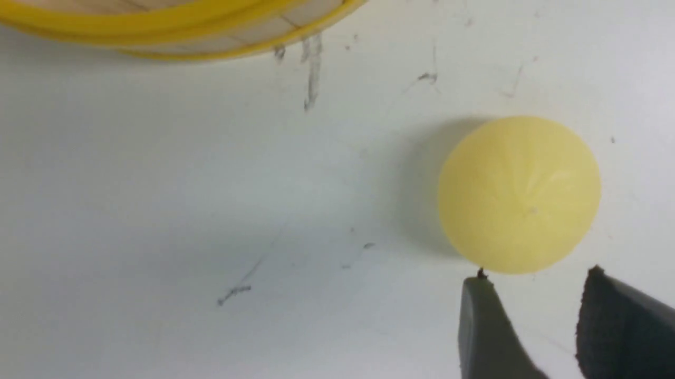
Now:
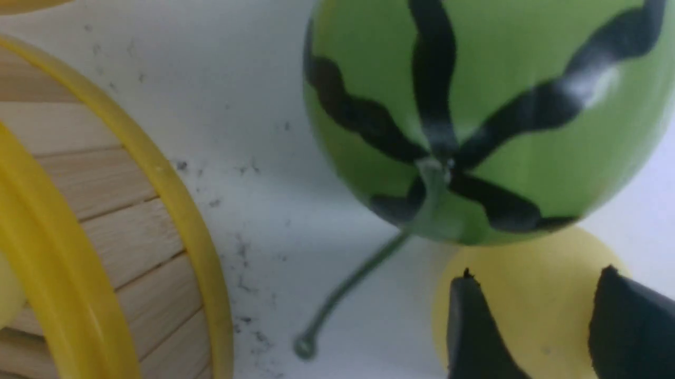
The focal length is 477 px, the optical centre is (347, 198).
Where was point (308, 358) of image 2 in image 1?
out of view
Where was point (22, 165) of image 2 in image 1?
out of view
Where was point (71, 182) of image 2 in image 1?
out of view
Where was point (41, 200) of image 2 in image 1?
out of view
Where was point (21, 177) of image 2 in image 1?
out of view
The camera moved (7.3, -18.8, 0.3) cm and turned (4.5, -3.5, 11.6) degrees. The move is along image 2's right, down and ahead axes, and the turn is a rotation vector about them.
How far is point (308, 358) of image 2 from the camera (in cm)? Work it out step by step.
Match in image 1: out of view, so can't triangulate
Depth: about 15.8 cm
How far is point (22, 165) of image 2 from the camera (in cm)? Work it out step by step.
Match in image 1: out of view, so can't triangulate
Depth: about 10.5 cm
